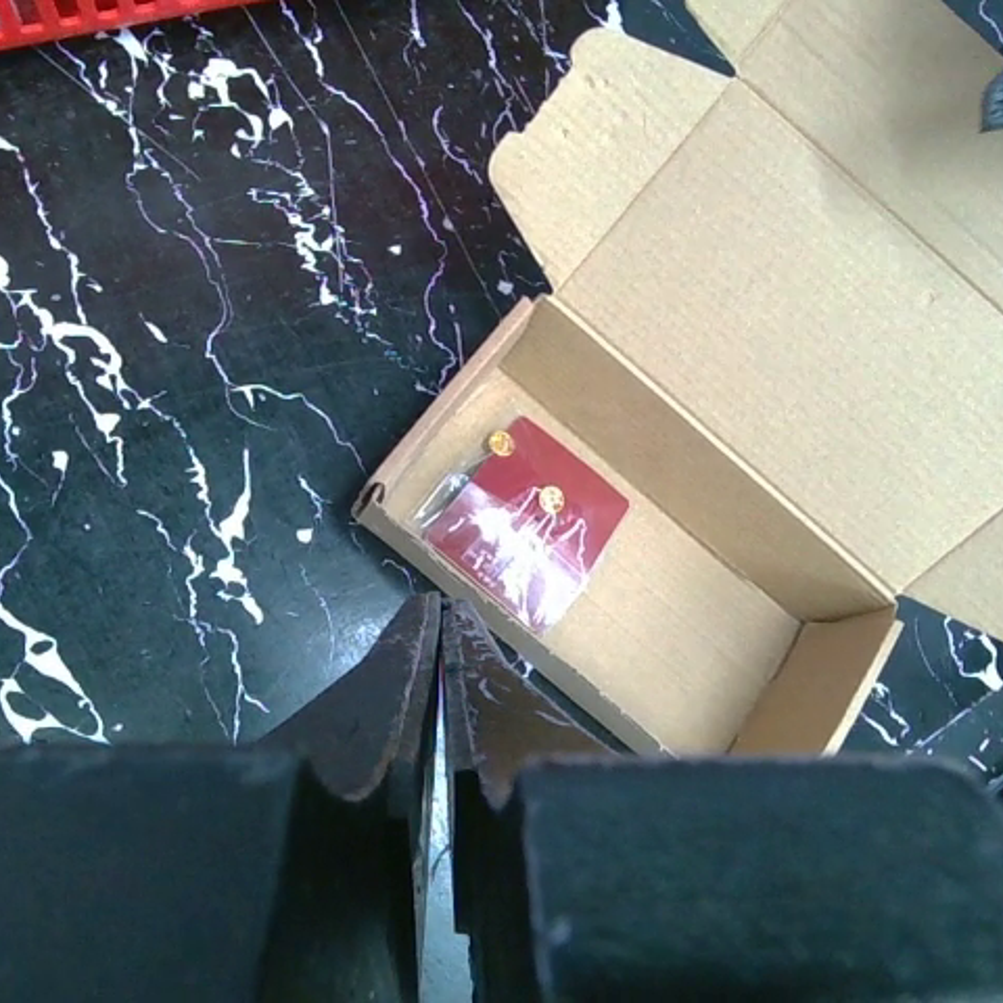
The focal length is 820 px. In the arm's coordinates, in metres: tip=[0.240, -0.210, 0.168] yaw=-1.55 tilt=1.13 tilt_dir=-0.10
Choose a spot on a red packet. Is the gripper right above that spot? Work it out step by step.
Red packet: at (531, 523)
Where the gripper would land: (336, 663)
Offset right in the picture ~ 0.074 m
Offset up in the picture ~ 0.055 m
Picture right, in the arm's axes = (cos(yaw), sin(yaw)) = (cos(-1.55), sin(-1.55)) = (0.021, -1.000)
Picture up, in the arm's axes = (-sin(yaw), cos(yaw)) = (1.000, 0.021)
Move = offset right * picture right + offset up * picture up = 0.074 * (0.021, -1.000) + 0.055 * (1.000, 0.021) = (0.057, -0.073) m
Target = tip + move = (0.240, -0.210) + (0.057, -0.073) = (0.297, -0.283) m
Length of the move = sqrt(0.057**2 + (-0.073)**2) = 0.093 m
Lined up (within 0.02 m)? 0.093 >= 0.02, so no
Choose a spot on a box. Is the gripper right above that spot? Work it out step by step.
Box: at (824, 333)
Where the gripper would land: (336, 663)
Offset right in the picture ~ 0.152 m
Offset up in the picture ~ 0.110 m
Picture right, in the arm's axes = (cos(yaw), sin(yaw)) = (cos(-1.55), sin(-1.55)) = (0.021, -1.000)
Picture up, in the arm's axes = (-sin(yaw), cos(yaw)) = (1.000, 0.021)
Move = offset right * picture right + offset up * picture up = 0.152 * (0.021, -1.000) + 0.110 * (1.000, 0.021) = (0.113, -0.150) m
Target = tip + move = (0.240, -0.210) + (0.113, -0.150) = (0.353, -0.360) m
Length of the move = sqrt(0.113**2 + (-0.150)**2) = 0.188 m
Lined up (within 0.02 m)? 0.188 >= 0.02, so no
